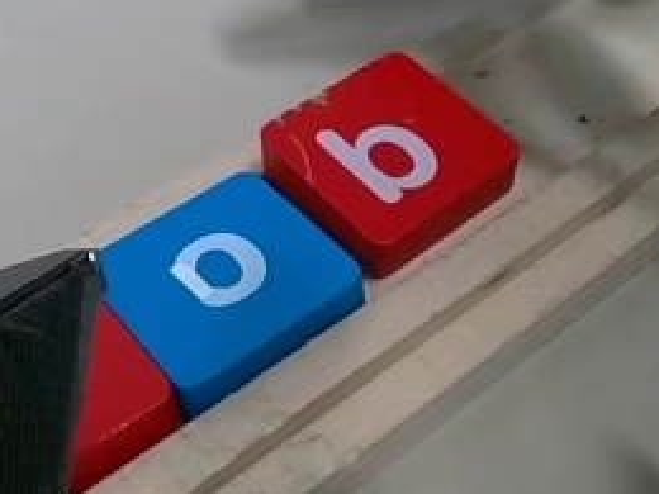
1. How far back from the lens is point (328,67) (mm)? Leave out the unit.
193
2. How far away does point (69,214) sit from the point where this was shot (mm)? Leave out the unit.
172
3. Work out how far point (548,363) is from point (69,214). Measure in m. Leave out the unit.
0.084
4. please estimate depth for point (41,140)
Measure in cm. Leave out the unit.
18.6
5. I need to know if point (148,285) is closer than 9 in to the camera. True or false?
True.
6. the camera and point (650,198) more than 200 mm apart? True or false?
False.
